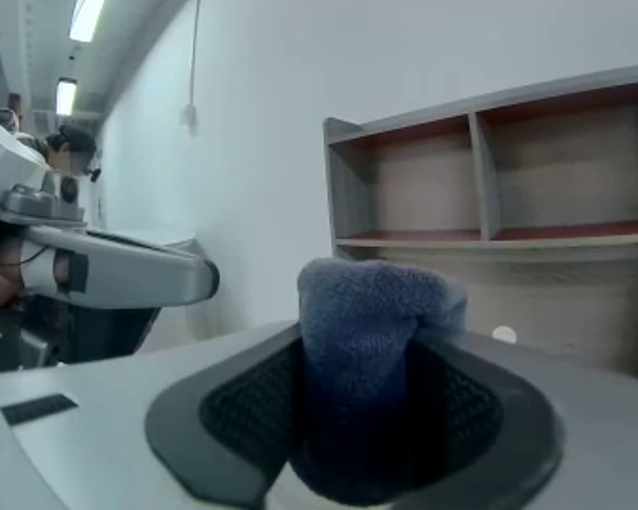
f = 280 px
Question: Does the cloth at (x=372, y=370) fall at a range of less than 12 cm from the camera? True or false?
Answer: true

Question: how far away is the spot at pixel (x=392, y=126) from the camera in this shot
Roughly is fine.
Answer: 47 cm

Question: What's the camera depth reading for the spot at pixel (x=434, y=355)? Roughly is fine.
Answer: 9 cm

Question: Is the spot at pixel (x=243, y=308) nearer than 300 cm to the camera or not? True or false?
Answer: true

